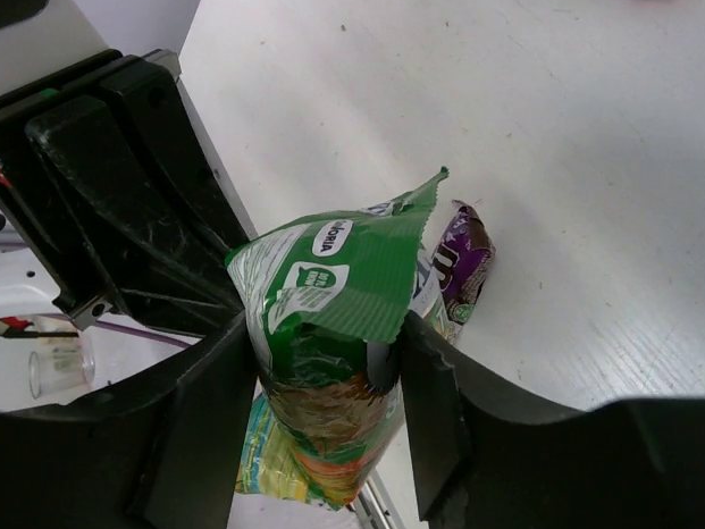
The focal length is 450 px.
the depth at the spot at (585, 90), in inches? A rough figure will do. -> ~10 in
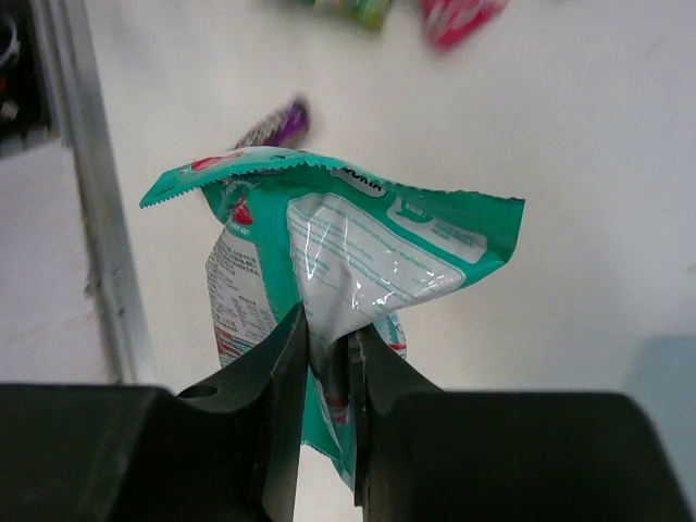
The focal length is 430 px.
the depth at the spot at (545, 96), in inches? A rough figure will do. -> ~16 in
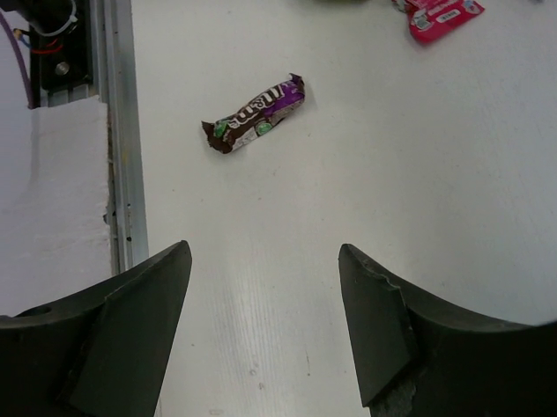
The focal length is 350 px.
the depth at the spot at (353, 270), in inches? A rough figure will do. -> ~5 in
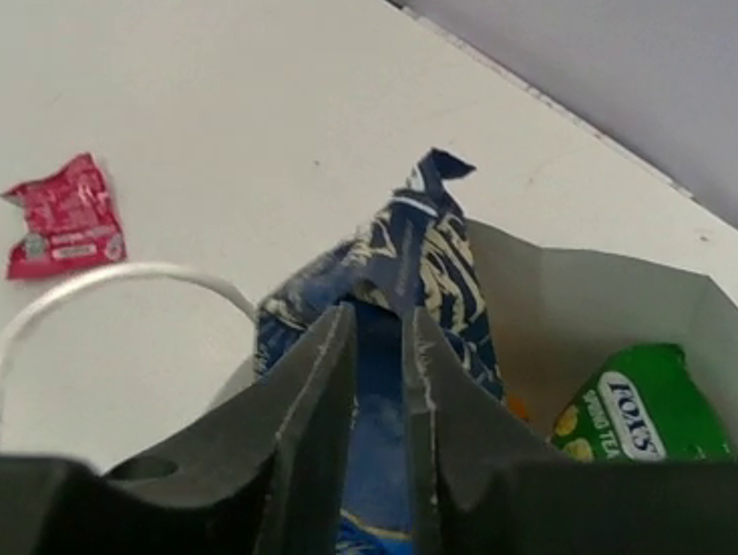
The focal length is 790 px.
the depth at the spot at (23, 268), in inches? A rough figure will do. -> ~25 in
